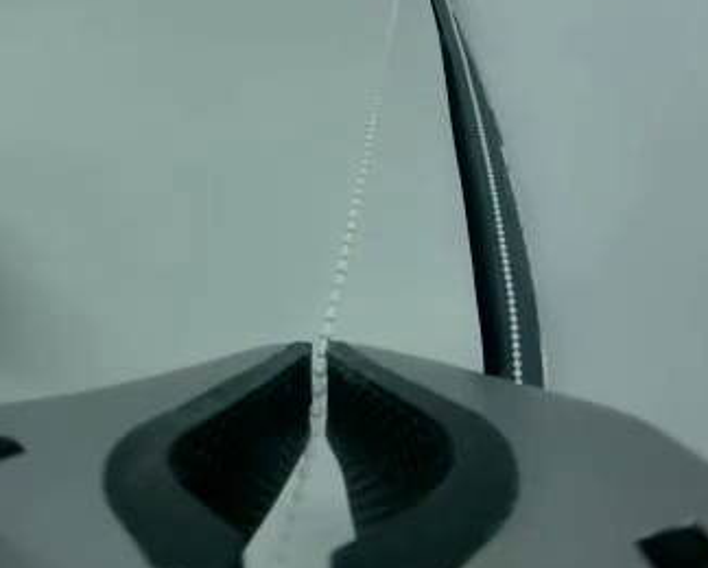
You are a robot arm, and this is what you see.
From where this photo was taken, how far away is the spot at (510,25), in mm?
Estimated at 272 millimeters.
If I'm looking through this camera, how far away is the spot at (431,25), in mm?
That's 393 millimeters.
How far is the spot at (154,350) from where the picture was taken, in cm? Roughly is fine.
I'd say 22 centimeters.
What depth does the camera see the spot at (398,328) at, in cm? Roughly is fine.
25 centimeters, roughly.
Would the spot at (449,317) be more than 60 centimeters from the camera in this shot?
no
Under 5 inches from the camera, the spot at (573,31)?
no
